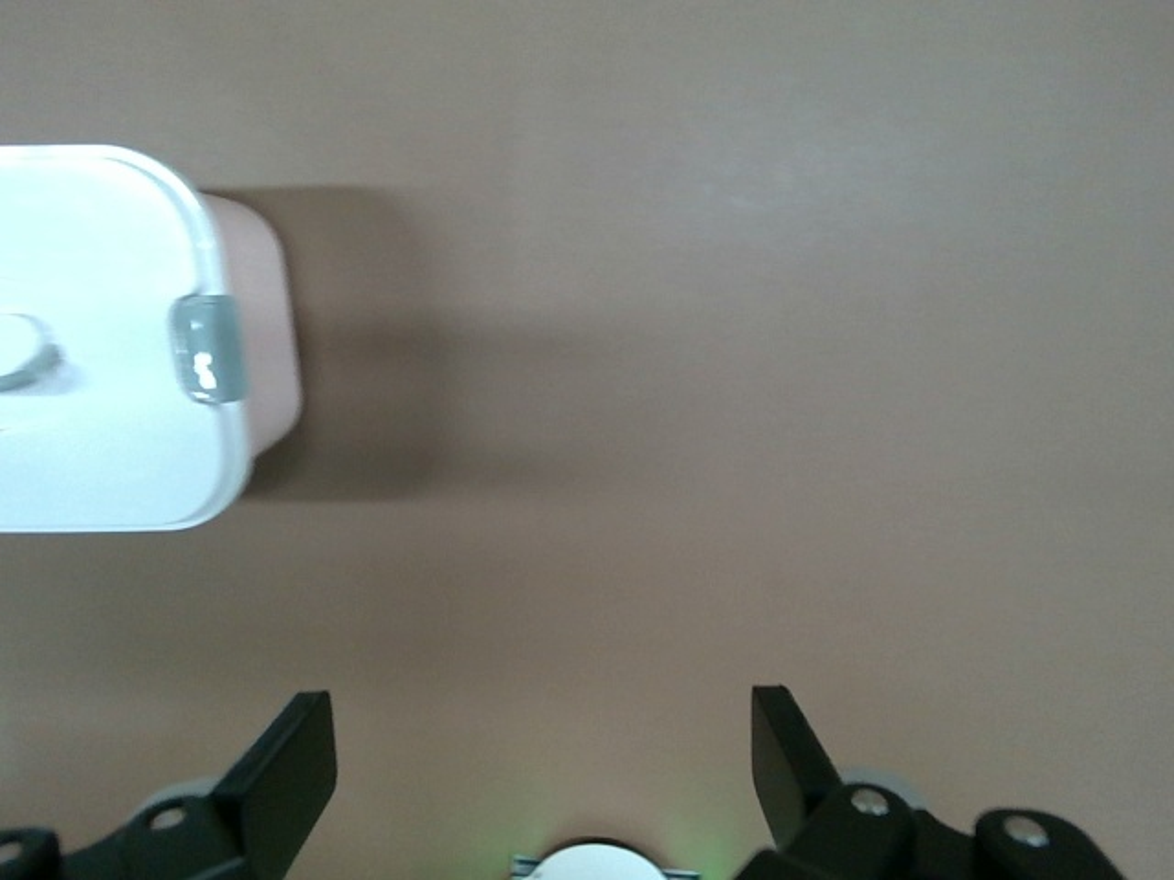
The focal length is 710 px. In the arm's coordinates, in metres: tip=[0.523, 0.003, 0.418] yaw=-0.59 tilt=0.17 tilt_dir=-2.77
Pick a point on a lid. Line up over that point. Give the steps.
Lid: at (123, 439)
Going straight down, the gripper lands at: (624, 383)
Offset right in the picture ~ -0.312 m
Offset up in the picture ~ -0.010 m
Picture right, in the arm's axes = (cos(yaw), sin(yaw)) = (cos(-0.59), sin(-0.59)) = (0.831, -0.556)
Picture up, in the arm's axes = (-sin(yaw), cos(yaw)) = (0.556, 0.831)
Move = offset right * picture right + offset up * picture up = -0.312 * (0.831, -0.556) + (-0.010) * (0.556, 0.831) = (-0.265, 0.165) m
Goal = tip + move = (0.523, 0.003) + (-0.265, 0.165) = (0.258, 0.168) m
Distance to move = sqrt((-0.265)**2 + 0.165**2) = 0.312 m
Lined up before moving (within 0.02 m)? 0.312 >= 0.02, so no
